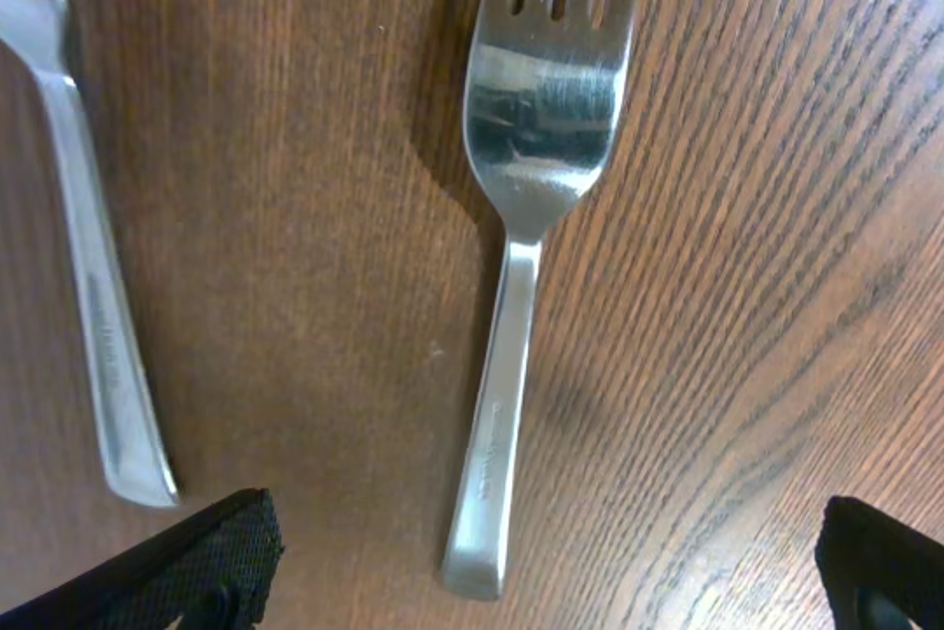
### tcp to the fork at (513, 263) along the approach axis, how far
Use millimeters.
Moving straight along its axis, the tool tip reaches the level of the fork at (513, 263) after 45 mm.

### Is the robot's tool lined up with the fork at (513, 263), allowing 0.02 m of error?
No.

